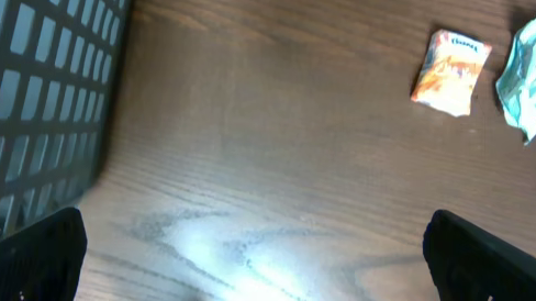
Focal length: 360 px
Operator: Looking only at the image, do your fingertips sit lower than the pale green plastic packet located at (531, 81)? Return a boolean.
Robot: true
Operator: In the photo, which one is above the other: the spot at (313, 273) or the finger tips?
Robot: the finger tips
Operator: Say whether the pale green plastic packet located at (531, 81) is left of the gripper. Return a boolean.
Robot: false
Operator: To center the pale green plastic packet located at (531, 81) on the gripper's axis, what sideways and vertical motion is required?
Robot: 260 millimetres right, then 54 millimetres down
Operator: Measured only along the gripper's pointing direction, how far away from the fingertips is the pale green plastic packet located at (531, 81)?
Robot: 234 millimetres
